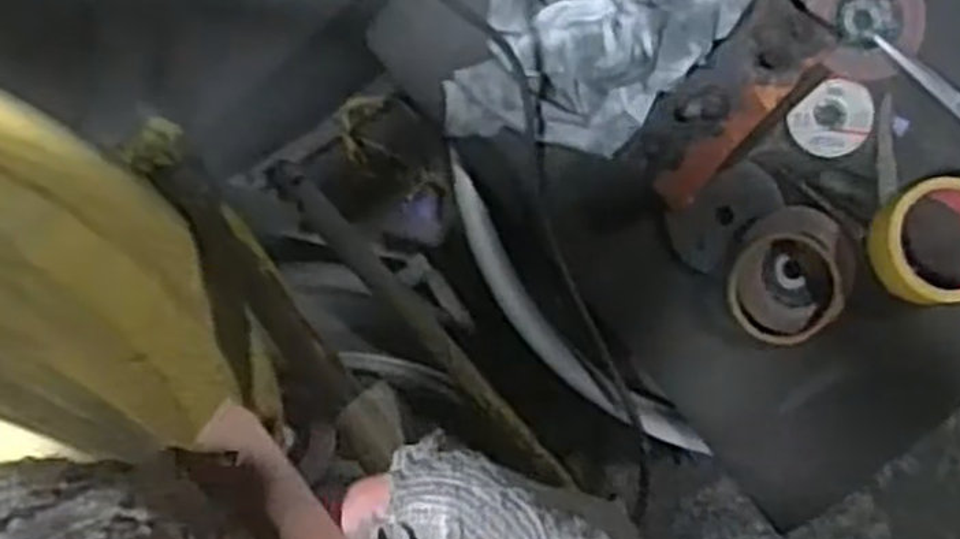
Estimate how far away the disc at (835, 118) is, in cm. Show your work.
Endpoints: (785, 119), (874, 119)
True span ≈ 6.8 cm
Apparent span = 874 - 785 = 89 px
Focal length ≈ 1050 px
Distance = focal length · true span / apparent span = 1050 · 6.8 / 89 = 80.2 cm
